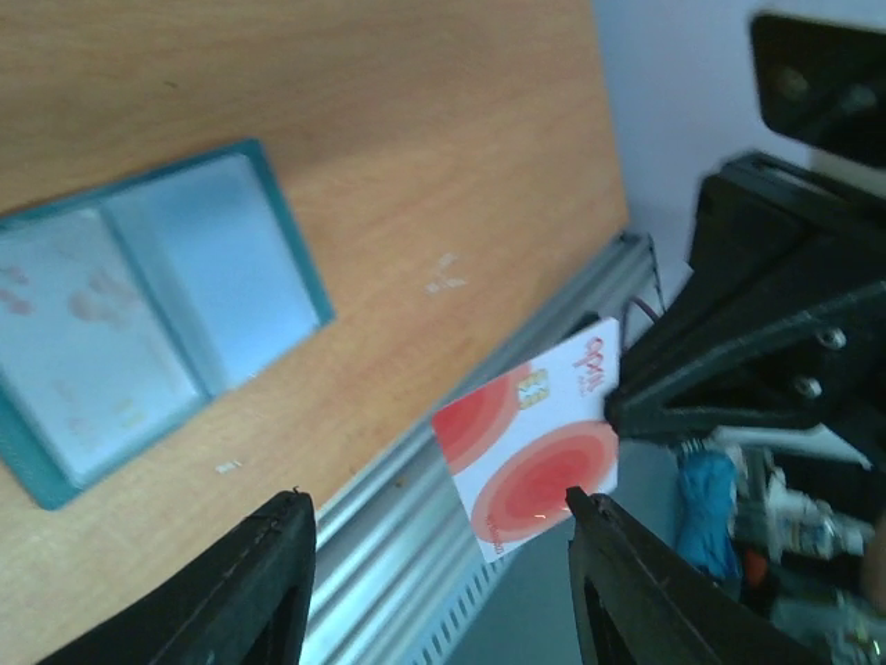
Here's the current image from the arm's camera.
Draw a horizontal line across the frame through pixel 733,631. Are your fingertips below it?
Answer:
No.
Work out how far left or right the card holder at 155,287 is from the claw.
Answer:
Lining my fingers up with the card holder at 155,287 takes a sideways move of 12.3 cm to the left.
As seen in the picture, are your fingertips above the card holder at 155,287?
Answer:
No.
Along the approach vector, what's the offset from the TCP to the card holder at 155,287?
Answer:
Moving straight along its axis, the tool tip reaches the level of the card holder at 155,287 after 14.0 cm.
